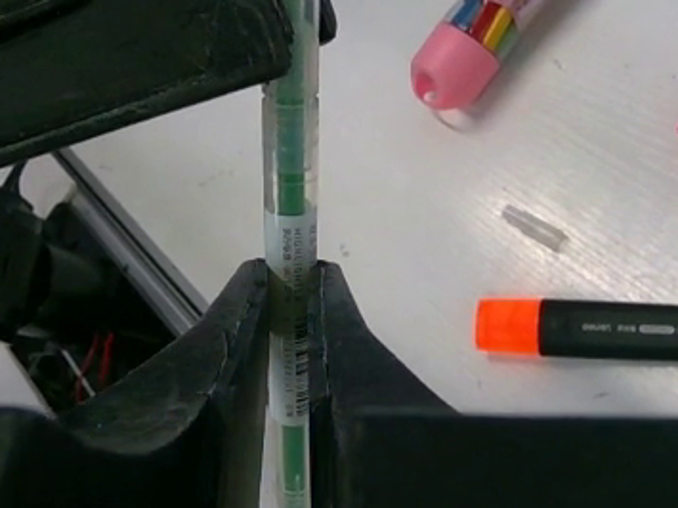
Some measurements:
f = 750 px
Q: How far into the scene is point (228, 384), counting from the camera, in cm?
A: Point (228, 384) sits about 8.8 centimetres away.
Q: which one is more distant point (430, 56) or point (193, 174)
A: That's point (193, 174).
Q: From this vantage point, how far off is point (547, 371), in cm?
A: Close to 36.5 centimetres.
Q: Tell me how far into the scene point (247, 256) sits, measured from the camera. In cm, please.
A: About 48.4 centimetres.
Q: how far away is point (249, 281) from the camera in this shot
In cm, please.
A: Looks like 13.0 centimetres.
